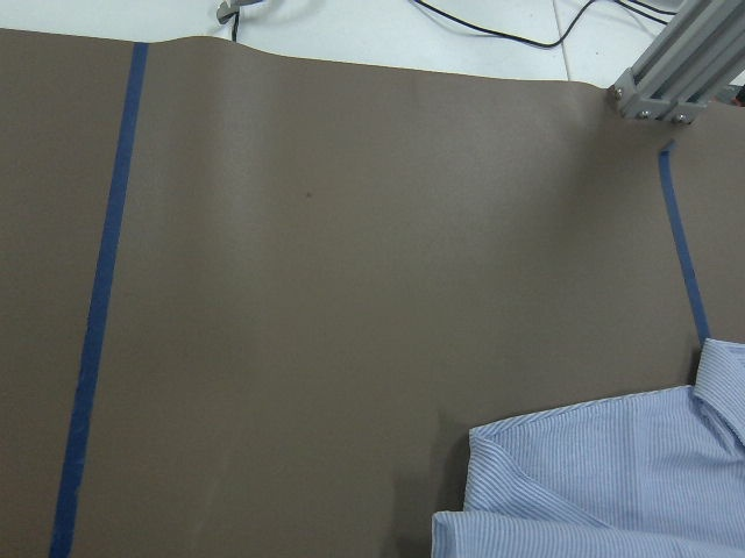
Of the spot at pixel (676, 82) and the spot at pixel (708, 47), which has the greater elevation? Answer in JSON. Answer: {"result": "spot at pixel (708, 47)"}
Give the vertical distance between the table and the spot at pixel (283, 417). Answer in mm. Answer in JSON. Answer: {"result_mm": 0}
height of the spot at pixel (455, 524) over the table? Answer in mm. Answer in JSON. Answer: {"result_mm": 25}
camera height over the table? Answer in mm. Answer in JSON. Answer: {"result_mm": 318}
